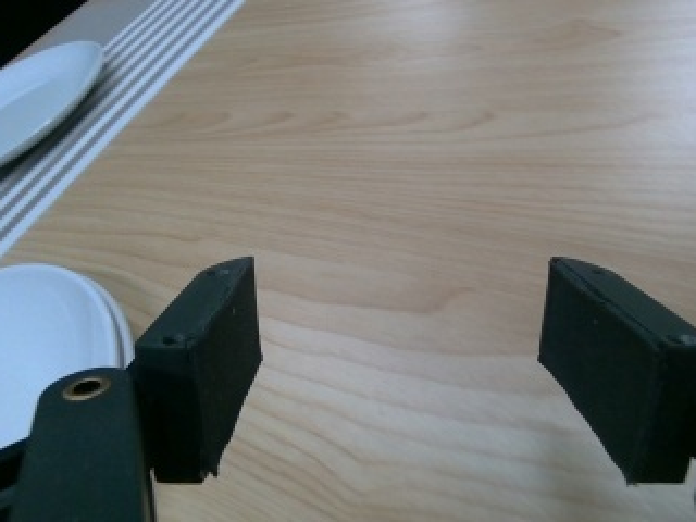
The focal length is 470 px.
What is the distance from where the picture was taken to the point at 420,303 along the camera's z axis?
17.0 centimetres

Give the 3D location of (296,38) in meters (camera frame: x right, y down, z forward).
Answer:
(-0.036, -0.160, 0.340)

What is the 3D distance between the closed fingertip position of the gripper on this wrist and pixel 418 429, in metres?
0.056

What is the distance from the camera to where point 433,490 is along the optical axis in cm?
13.2

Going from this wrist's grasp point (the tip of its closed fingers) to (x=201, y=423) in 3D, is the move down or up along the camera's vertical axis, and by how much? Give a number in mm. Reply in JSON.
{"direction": "down", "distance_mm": 18}

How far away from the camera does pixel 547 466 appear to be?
126 mm

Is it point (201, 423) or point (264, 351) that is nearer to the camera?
point (201, 423)

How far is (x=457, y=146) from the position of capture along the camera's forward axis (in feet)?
0.700

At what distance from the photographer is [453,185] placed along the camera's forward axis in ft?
0.654

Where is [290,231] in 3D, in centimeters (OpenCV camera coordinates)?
(-2.6, -1.3, 21.7)

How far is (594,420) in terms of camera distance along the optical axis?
0.082 metres

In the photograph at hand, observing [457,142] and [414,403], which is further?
[457,142]

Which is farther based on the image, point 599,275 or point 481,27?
point 481,27

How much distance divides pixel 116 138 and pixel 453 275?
0.277m

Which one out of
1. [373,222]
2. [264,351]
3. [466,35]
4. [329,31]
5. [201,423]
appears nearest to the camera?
[201,423]

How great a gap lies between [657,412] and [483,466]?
73 millimetres

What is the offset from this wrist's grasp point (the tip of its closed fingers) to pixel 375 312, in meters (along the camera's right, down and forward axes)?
(-0.002, 0.012, 0.063)

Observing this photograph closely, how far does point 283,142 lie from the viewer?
263mm

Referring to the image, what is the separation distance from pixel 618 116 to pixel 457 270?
0.321 feet

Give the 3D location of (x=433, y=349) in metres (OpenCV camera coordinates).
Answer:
(0.029, 0.030, 0.158)

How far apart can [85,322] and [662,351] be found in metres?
0.197

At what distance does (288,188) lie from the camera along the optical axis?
0.237m

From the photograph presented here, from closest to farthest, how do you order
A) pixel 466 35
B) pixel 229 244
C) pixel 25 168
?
1. pixel 229 244
2. pixel 466 35
3. pixel 25 168

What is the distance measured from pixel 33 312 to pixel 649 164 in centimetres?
26.1

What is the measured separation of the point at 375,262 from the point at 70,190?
233 mm

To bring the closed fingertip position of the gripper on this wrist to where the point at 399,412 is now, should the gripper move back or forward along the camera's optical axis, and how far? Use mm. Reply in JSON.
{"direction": "forward", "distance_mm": 37}

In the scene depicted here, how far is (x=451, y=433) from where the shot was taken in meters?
0.139
